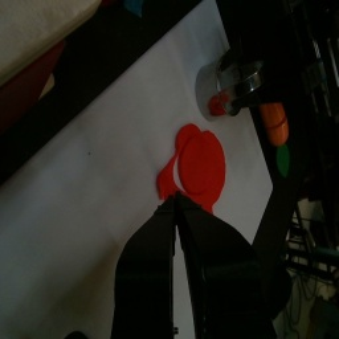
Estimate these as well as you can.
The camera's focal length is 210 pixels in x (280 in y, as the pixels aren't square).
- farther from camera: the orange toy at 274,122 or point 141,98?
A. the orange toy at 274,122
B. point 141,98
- A
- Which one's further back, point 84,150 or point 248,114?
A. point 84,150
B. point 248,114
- B
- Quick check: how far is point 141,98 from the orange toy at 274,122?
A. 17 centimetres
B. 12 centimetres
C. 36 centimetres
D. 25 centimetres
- D
